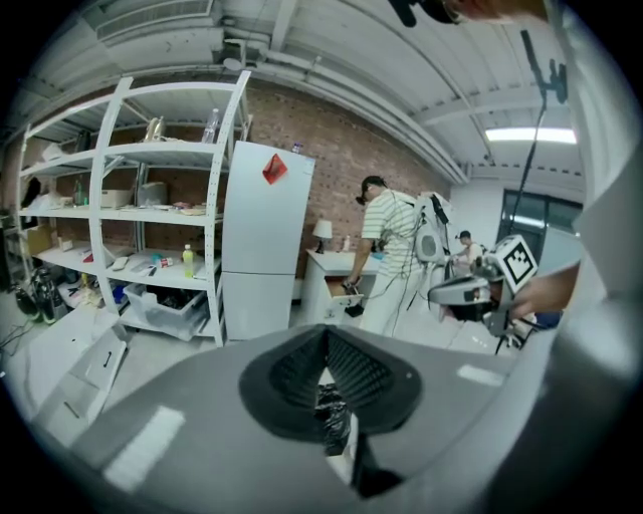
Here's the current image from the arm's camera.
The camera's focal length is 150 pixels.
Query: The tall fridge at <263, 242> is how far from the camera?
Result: The tall fridge at <263, 242> sits about 98.4 centimetres away.
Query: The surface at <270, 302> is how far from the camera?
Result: The surface at <270, 302> sits about 112.9 centimetres away.
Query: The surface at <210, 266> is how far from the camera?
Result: The surface at <210, 266> sits about 83.2 centimetres away.
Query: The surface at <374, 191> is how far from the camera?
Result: The surface at <374, 191> sits about 111.8 centimetres away.
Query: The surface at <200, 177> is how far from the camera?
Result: The surface at <200, 177> sits about 114.5 centimetres away.
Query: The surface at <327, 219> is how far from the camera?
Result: The surface at <327, 219> sits about 182.7 centimetres away.
